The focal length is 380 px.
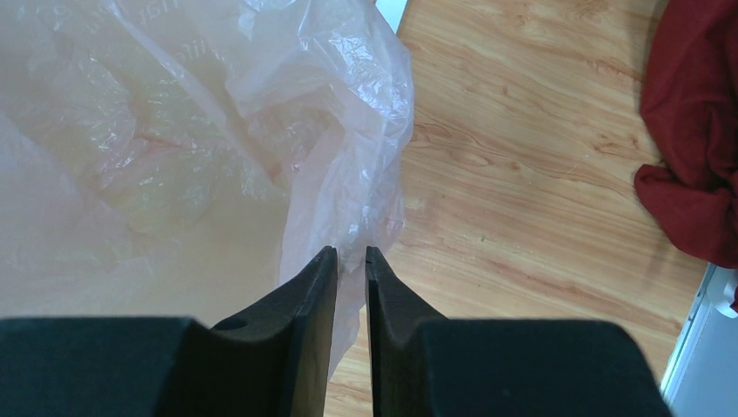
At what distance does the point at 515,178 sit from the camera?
417 millimetres

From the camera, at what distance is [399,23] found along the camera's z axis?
39.5 centimetres

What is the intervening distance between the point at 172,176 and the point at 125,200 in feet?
0.128

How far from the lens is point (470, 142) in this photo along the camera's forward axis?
1.347 ft

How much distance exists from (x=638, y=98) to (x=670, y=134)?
0.052 metres

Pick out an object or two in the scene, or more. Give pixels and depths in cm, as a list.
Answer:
- red shirt (687, 130): 39.7 cm

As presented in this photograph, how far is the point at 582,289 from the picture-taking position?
432mm

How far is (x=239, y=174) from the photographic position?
13.09 inches

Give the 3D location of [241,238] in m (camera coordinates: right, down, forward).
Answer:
(-0.115, 0.030, 0.346)

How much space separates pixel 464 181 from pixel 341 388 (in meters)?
0.275

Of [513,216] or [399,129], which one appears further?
[513,216]

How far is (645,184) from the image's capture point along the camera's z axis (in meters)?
0.407

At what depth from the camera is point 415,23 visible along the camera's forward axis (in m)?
0.396

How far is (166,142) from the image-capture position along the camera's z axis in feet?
0.974

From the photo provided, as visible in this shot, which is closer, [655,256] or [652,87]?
[652,87]

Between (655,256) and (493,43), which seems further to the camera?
(655,256)

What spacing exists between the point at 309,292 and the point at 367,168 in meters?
0.058

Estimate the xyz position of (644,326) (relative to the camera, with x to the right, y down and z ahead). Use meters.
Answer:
(0.332, 0.143, 0.440)
